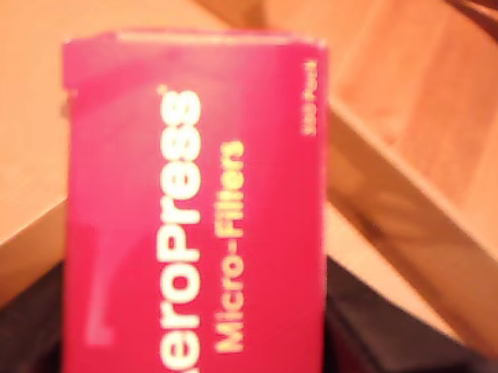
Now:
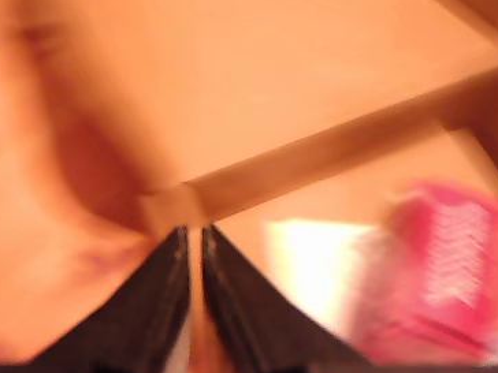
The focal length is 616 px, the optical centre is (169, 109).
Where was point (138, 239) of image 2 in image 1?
out of view
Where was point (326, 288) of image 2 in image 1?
hidden
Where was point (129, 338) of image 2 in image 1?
on the gripper
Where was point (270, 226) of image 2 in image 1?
hidden
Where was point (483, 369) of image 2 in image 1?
on the gripper
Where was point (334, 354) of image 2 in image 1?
on the gripper
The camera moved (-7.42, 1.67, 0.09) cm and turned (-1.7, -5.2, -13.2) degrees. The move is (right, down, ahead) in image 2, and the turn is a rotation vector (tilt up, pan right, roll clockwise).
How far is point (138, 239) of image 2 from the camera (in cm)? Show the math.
In image 1: out of view, so can't triangulate
Depth by eye ~ 31.1 cm
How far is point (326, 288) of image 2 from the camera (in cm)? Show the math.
In image 1: hidden, so can't triangulate
Depth by eye ~ 30.3 cm
